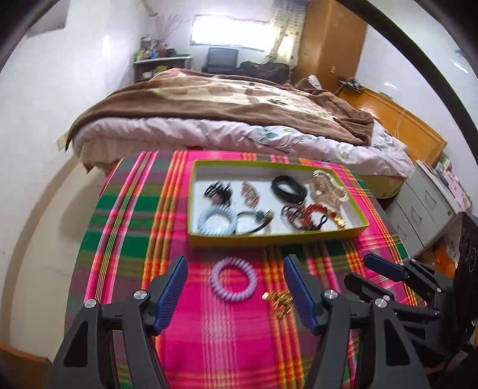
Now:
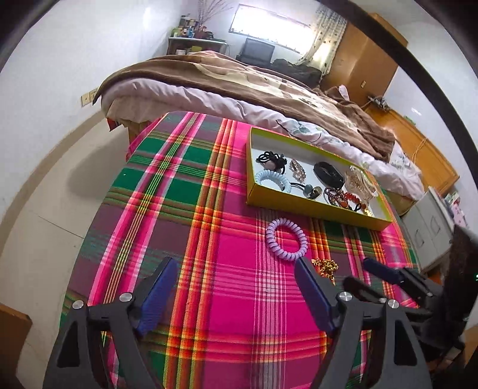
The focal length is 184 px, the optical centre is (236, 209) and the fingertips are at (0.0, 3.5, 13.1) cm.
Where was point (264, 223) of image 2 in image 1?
[209, 266]
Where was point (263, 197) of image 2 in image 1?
[204, 241]
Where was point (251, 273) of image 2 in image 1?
[197, 318]
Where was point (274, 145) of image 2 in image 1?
[225, 171]
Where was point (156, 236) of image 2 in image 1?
[116, 293]
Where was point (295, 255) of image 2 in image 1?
[241, 295]
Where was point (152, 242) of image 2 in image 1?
[114, 298]
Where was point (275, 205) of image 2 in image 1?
[220, 244]
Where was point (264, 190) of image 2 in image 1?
[199, 237]
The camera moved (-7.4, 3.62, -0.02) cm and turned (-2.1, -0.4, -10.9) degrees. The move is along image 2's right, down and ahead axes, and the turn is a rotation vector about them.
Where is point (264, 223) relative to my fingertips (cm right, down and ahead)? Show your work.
Match in image 1: (209, 266)
Lens distortion: small
Corrected for the turn = (209, 266) rotated by (2.1, 0.4, 10.9) degrees = (201, 253)
Shift in x = 201 - 264 = -63 px
Pixels from centre = 201 - 236 = -35 px
Depth = (focal length * move right - pixels from centre * move ahead) / shift = (184 * (-7.4) - (-35) * (-0.02)) / (-63) = (-1361.6 - 0.7) / (-63) = -1362.3 / (-63) = 21.6 cm
Right of the camera = (x - centre x) * depth / focal length = (264 - 236) * 21.6 / 184 = 3.3 cm
Down from the camera = (y - centre y) * depth / focal length = (223 - 209) * 21.6 / 184 = 1.6 cm
From the fingertips = (right, down, depth) - fingertips = (3.3, 1.6, 21.6) - (0.0, 3.5, 13.1) = (3.3, -1.9, 8.5) cm
Is that point where the fingertips would close? no
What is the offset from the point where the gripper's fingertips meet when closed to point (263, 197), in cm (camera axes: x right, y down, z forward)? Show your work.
Match in image 1: (204, 241)
Lens distortion: small
Corrected for the turn = (204, 241) rotated by (2.1, 0.4, 10.9) degrees = (201, 228)
Shift in x = 201 - 263 = -62 px
Pixels from centre = 201 - 236 = -35 px
Depth = (focal length * move right - pixels from centre * move ahead) / shift = (184 * (-7.4) - (-35) * (-0.02)) / (-62) = (-1361.6 - 0.7) / (-62) = -1362.3 / (-62) = 22.0 cm
Right of the camera = (x - centre x) * depth / focal length = (263 - 236) * 22.0 / 184 = 3.2 cm
Down from the camera = (y - centre y) * depth / focal length = (197 - 209) * 22.0 / 184 = -1.4 cm
From the fingertips = (right, down, depth) - fingertips = (3.2, -1.4, 22.0) - (0.0, 3.5, 13.1) = (3.2, -4.9, 8.9) cm
Is that point where the fingertips would close? no
